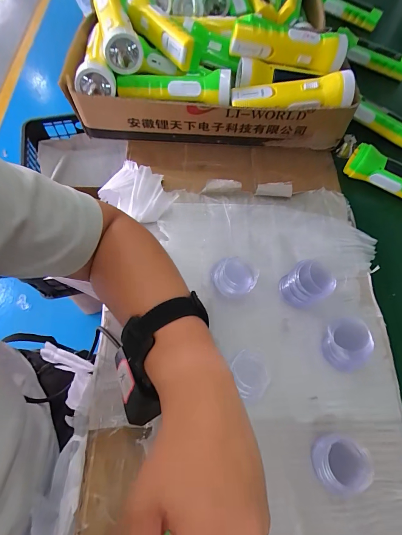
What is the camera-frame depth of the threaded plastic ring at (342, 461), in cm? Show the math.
Edges: (312, 464), (372, 464)
True span across the view ≈ 5.9 cm
Span in pixels = 372 - 312 = 60 px
Focal length ≈ 300 px
Distance = focal length × true span / span in pixels = 300 × 5.9 / 60 = 29.5 cm
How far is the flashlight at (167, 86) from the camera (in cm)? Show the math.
Edges: (116, 87), (231, 87)
True span across the view ≈ 15.9 cm
Span in pixels = 231 - 116 = 115 px
Distance = focal length × true span / span in pixels = 300 × 15.9 / 115 = 41.5 cm
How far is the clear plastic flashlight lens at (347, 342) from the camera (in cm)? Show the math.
Edges: (321, 345), (374, 345)
True span across the view ≈ 6.0 cm
Span in pixels = 374 - 321 = 53 px
Distance = focal length × true span / span in pixels = 300 × 6.0 / 53 = 34.0 cm
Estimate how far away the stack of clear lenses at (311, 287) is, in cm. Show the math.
Edges: (287, 303), (325, 268)
True span across the view ≈ 6.2 cm
Span in pixels = √((325 - 287)² + (303 - 268)²) = 52 px
Distance = focal length × true span / span in pixels = 300 × 6.2 / 52 = 35.8 cm
